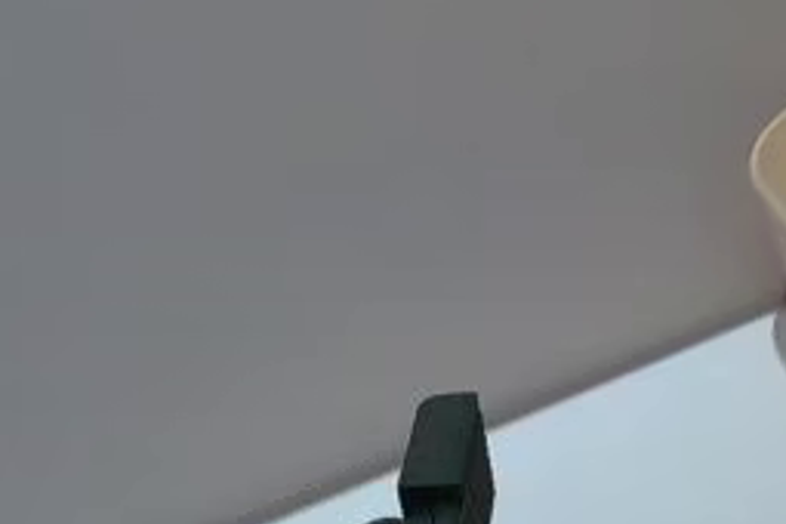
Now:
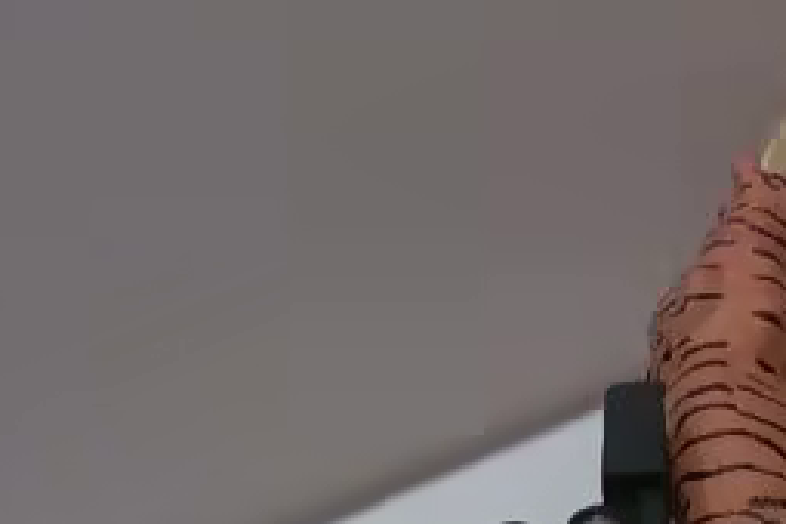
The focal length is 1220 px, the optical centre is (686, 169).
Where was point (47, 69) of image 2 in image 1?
[165, 84]
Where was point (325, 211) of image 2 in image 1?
[386, 199]
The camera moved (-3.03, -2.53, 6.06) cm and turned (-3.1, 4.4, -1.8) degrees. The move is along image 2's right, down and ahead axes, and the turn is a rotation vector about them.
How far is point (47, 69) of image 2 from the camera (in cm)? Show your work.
Same point in image 1: (165, 84)
Lens distortion: small
With the camera's turn undone = (165, 84) rotated by (3.1, -4.4, 1.8) degrees = (51, -6)
Disparity in y = -6 - 69 = -75 px
Pixels from centre = -6 - 169 = -175 px
Depth = (focal length * move down - pixels from centre * move ahead) / disparity = (1220 * (-2.53) - (-175) * 6.06) / (-75) = (-3086.6 - (-1060.5)) / (-75) = -2026.1 / (-75) = 27.0 cm
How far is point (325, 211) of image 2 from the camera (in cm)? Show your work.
Same point in image 1: (386, 199)
Lens distortion: small
With the camera's turn undone = (386, 199) rotated by (3.1, -4.4, 1.8) degrees = (285, 122)
Disparity in y = 122 - 211 = -89 px
Pixels from centre = 122 - 169 = -47 px
Depth = (focal length * move down - pixels from centre * move ahead) / disparity = (1220 * (-2.53) - (-47) * 6.06) / (-89) = (-3086.6 - (-284.82)) / (-89) = -2801.78 / (-89) = 31.5 cm
